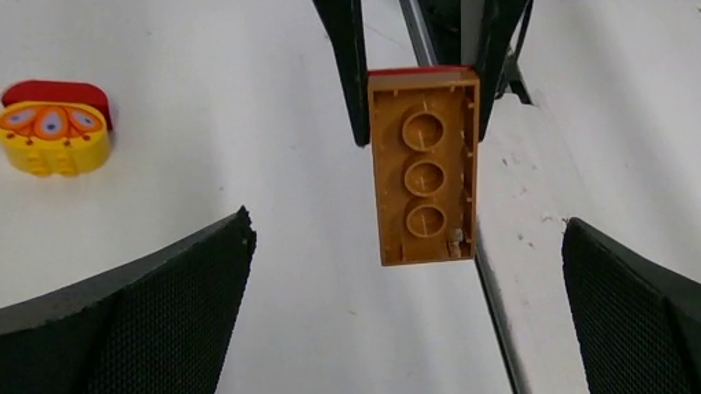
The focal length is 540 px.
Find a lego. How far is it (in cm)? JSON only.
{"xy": [423, 107], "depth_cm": 15.5}
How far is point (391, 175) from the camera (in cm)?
16.6
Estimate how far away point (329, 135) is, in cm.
47.0
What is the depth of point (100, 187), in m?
0.378
